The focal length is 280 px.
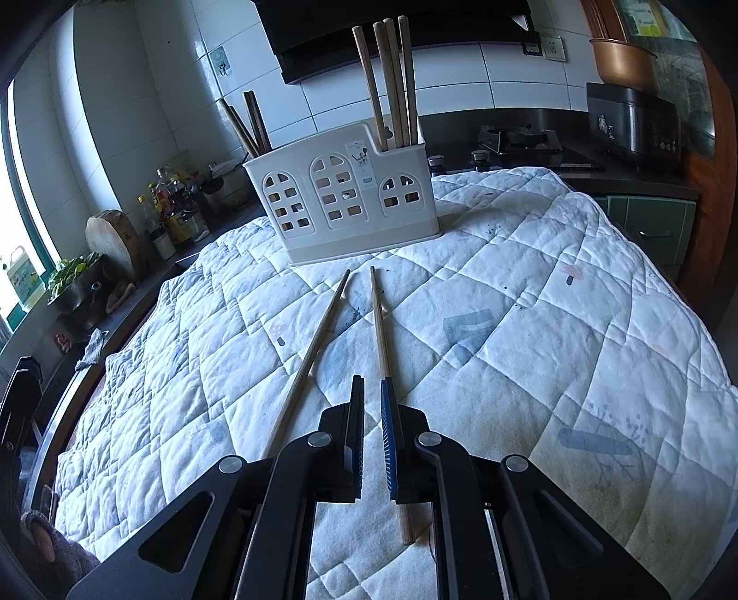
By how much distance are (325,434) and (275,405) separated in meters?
0.122

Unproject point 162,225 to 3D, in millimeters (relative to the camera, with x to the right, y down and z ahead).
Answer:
(-705, -305, 755)

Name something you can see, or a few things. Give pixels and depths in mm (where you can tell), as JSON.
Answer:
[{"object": "wooden board", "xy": [116, 240]}, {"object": "quilted cloth", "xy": [554, 300], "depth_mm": 188}, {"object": "white utensil caddy", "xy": [342, 208], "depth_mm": 289}, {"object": "rice cooker", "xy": [632, 120]}, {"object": "stove", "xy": [517, 139], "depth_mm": 583}]

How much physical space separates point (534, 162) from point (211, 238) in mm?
914

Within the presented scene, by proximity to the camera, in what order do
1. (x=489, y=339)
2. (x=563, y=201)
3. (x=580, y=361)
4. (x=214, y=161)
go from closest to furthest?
1. (x=580, y=361)
2. (x=489, y=339)
3. (x=563, y=201)
4. (x=214, y=161)

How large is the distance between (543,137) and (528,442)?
2.636ft

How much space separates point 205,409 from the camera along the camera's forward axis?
0.663 ft

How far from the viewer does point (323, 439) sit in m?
0.080

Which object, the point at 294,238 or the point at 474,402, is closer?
the point at 474,402

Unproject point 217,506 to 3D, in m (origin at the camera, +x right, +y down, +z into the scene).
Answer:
(-0.036, 0.046, 0.050)

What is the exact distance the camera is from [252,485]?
66 mm

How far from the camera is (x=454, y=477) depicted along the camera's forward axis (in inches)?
2.51

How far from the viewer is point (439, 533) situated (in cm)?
5.0

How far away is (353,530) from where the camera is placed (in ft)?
0.372

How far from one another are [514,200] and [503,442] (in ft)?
1.072

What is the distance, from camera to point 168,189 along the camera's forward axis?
2.382ft

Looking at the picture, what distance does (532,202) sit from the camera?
12.33 inches

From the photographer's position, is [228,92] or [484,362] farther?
[228,92]
